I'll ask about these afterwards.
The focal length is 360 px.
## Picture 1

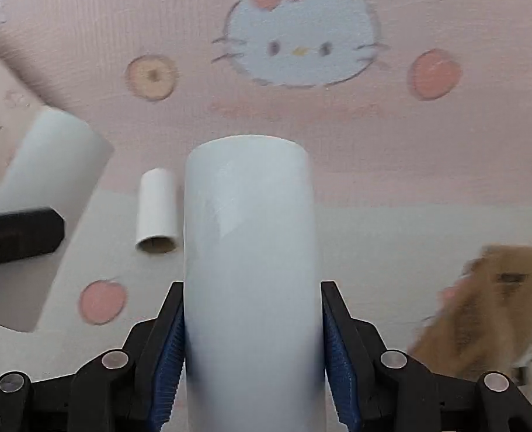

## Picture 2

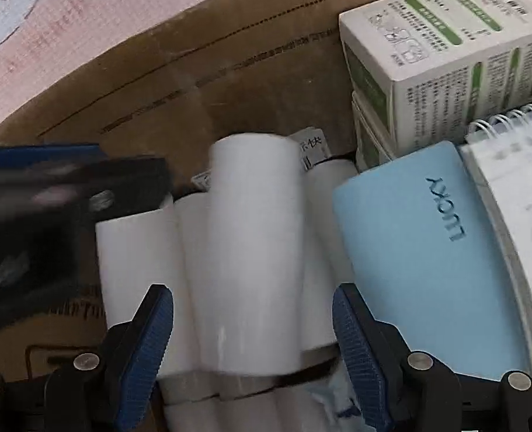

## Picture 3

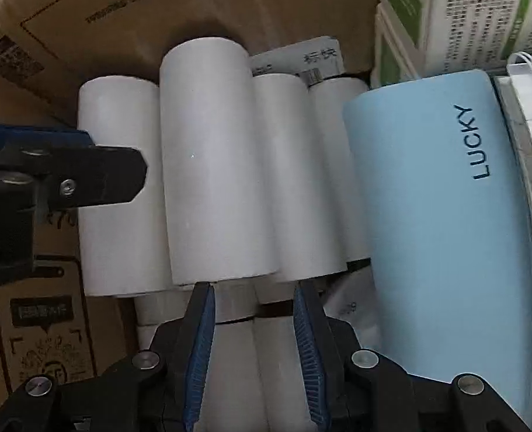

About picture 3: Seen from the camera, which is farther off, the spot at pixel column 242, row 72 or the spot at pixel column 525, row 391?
The spot at pixel column 242, row 72.
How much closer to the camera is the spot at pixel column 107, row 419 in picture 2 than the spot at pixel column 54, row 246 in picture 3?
0.103 meters.
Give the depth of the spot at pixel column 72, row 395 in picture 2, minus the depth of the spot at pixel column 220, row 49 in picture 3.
-0.088 meters.
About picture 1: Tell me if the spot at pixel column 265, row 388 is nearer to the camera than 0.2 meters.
Yes.
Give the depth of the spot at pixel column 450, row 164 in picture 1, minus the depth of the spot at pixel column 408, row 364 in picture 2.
0.393 meters.
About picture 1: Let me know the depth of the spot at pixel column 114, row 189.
0.467 meters.
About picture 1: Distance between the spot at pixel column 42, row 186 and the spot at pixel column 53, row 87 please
0.401 meters.
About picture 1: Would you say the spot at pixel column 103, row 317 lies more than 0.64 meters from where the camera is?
No.
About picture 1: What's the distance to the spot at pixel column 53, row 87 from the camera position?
0.422 meters.
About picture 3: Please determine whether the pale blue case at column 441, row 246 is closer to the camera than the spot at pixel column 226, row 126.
Yes.
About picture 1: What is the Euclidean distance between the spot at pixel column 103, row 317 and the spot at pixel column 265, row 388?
0.324 meters.
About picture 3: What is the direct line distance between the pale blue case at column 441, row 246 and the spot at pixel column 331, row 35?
0.122 meters.
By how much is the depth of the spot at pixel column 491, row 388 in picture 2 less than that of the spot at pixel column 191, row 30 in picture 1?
0.295 meters.
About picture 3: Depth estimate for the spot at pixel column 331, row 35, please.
0.167 meters.
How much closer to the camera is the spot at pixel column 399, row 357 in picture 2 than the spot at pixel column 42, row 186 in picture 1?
0.043 meters.
